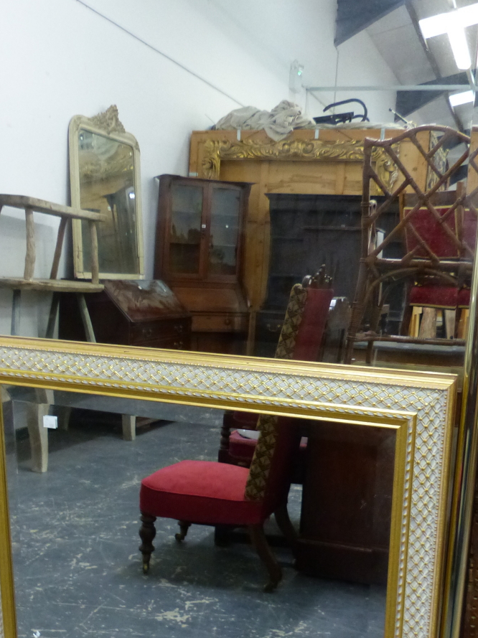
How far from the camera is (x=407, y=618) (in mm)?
1044

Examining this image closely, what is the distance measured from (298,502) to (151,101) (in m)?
0.68

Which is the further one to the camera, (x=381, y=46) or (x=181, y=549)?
(x=181, y=549)

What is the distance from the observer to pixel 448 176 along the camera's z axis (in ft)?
3.28

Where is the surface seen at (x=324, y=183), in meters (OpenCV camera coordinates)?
(0.13, -0.19, 1.05)

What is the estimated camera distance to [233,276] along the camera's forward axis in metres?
1.10

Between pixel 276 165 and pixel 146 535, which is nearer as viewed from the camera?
pixel 276 165

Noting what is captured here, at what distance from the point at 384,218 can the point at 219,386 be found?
13.8 inches

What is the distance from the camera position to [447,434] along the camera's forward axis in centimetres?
100

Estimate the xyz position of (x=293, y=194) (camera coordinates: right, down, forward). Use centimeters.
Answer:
(8, -18, 106)

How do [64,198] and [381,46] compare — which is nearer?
[381,46]

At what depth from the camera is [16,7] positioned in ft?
3.85

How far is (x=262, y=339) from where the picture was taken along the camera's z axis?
1.09 m

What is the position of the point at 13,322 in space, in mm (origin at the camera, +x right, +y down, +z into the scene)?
(-396, 8, 1231)

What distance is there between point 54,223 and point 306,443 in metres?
0.56

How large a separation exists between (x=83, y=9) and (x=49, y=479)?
0.78 meters

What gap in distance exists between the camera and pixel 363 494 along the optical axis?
1.08 meters

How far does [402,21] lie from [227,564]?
2.90 feet

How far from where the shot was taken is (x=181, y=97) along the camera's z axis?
3.60 ft

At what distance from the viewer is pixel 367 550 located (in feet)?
3.56

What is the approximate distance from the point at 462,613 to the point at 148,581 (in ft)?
1.82
